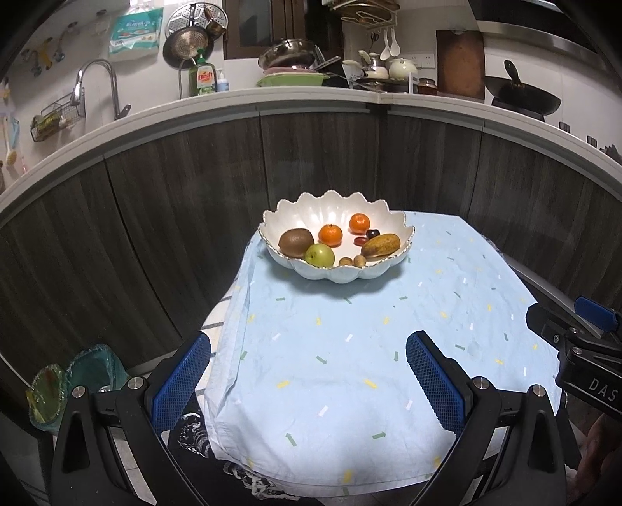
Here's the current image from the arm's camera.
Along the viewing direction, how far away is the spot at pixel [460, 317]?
~31.4 cm
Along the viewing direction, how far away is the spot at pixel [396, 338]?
~29.8 cm
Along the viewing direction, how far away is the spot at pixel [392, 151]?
~73.2 cm
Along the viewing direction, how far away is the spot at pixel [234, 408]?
~22.1 cm
